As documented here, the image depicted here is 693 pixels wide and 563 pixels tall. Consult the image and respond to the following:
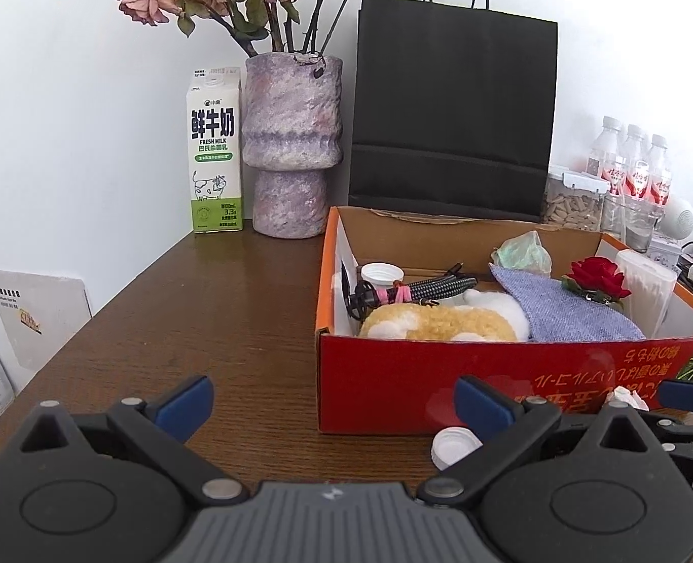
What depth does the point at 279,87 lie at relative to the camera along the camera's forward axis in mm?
401

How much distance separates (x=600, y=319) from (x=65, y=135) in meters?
0.861

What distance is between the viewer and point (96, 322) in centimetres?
29.1

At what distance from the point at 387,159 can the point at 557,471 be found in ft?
1.412

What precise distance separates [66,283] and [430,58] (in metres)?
0.839

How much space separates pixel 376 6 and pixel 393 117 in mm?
148

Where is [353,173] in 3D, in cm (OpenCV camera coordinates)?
(0.9, -13.3, 45.3)

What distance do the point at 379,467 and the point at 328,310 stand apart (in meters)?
0.090

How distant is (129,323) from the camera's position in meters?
0.296

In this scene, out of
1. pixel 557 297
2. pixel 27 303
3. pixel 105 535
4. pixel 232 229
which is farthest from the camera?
pixel 27 303

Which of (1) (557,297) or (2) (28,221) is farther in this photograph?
(2) (28,221)

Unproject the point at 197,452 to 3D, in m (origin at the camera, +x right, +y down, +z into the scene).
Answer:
(-0.083, 0.096, 0.185)

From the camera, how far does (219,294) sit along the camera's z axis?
35.2 cm

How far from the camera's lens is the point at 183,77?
50.7 cm

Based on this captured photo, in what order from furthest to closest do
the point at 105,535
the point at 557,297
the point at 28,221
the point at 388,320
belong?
the point at 28,221, the point at 557,297, the point at 388,320, the point at 105,535

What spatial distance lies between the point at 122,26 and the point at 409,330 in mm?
683

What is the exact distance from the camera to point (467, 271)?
0.403 m

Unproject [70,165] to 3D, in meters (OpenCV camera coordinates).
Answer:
(-0.540, -0.231, 0.574)

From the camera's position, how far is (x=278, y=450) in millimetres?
194

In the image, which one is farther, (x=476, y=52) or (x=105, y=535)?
(x=476, y=52)

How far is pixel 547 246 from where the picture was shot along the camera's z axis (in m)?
0.390

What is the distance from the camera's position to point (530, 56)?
367 mm

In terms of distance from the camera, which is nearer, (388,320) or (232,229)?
(388,320)
